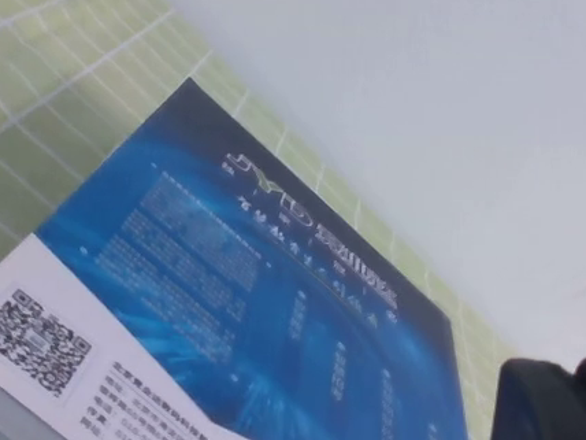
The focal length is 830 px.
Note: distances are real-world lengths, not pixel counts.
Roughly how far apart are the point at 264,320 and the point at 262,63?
0.449 meters

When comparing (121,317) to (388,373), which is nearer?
(121,317)

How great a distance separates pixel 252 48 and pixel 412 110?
149 mm

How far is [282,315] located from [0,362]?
146 mm

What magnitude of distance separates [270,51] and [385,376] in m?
0.425

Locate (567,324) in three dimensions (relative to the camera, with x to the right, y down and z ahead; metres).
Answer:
(0.262, 0.100, 0.814)

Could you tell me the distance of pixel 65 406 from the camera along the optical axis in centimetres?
21.1

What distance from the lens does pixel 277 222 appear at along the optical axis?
401 mm

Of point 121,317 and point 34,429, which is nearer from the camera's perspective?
point 34,429

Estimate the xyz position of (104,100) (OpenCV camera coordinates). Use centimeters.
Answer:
(-11.4, -7.2, 49.8)

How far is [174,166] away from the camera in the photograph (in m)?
0.361

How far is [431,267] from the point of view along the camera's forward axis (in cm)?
79.3

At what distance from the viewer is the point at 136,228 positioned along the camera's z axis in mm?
298

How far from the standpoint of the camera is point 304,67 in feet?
2.393

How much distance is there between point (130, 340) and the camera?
0.818ft

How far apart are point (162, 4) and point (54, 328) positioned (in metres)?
0.535

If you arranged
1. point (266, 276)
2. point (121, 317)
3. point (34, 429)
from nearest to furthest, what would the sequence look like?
point (34, 429)
point (121, 317)
point (266, 276)

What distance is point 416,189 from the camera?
766 mm

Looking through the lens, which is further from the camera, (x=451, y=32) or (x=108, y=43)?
(x=451, y=32)

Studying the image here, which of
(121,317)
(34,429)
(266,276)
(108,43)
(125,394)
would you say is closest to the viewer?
(34,429)

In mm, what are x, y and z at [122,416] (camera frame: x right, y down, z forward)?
(-47, 54, 224)

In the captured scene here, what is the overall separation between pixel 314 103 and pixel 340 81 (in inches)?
1.20

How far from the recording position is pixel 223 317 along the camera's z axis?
11.80 inches
